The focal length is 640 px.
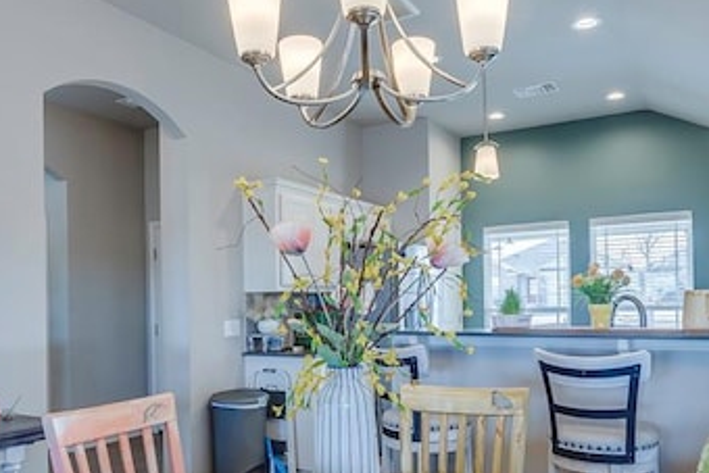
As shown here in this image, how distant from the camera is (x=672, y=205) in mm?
6586

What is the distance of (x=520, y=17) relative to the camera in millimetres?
4312

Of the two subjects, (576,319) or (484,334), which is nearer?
(484,334)

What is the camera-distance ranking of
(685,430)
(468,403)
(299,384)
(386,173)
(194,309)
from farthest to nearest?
(386,173), (194,309), (685,430), (468,403), (299,384)

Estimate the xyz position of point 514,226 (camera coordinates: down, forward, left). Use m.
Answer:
(-0.09, 7.28, -1.80)

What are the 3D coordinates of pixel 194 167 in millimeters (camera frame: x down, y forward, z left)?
(-464, 4499, 1115)

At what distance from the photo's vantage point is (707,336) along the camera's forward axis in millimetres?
2735

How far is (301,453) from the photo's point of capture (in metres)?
4.37

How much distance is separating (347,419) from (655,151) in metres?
6.30

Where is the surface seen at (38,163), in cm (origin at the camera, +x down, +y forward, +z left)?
(-38, 345, 170)

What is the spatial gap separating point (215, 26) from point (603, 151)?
444 cm

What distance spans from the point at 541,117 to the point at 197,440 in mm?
4804

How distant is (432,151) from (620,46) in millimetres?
2179

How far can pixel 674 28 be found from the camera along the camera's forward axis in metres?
4.32

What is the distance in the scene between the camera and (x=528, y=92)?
592 centimetres

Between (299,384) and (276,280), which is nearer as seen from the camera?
(299,384)

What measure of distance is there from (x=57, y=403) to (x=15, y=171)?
3060 mm

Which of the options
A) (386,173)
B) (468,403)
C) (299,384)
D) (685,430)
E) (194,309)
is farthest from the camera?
(386,173)

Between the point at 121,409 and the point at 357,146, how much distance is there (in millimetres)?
5086

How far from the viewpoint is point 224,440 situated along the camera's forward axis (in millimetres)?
4241

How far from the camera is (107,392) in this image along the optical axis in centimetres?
595

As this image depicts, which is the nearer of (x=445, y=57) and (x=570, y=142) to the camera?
(x=445, y=57)

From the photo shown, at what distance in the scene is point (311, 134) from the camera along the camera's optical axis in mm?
5863
